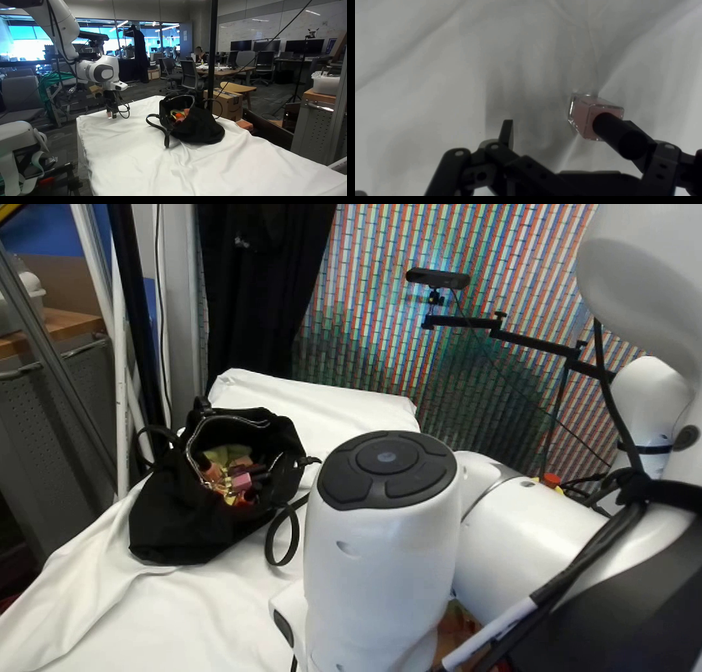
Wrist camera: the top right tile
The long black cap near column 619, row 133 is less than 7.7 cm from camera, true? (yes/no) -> No
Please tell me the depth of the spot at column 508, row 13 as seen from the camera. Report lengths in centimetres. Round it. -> 16
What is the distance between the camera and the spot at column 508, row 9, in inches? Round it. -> 6
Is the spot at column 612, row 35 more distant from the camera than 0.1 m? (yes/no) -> Yes
